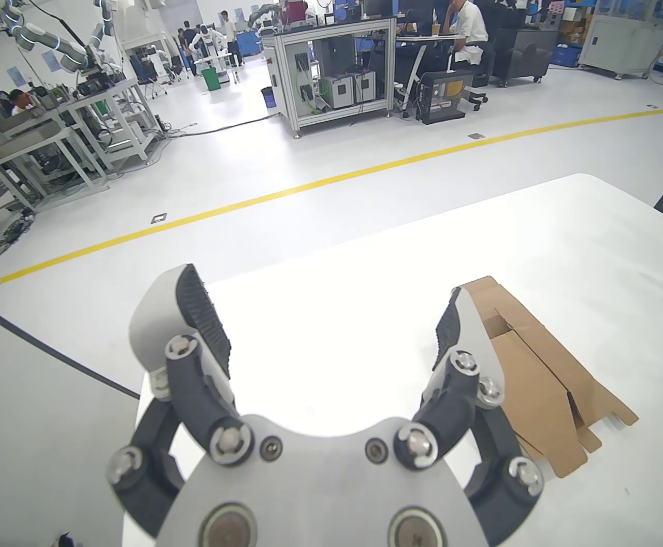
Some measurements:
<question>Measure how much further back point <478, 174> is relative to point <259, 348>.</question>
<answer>about 54.9 inches</answer>
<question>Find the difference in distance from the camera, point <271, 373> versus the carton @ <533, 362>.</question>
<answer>about 2.8 inches</answer>
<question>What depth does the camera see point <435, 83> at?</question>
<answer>about 88.9 inches</answer>
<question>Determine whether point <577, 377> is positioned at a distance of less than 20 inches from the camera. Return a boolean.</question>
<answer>true</answer>
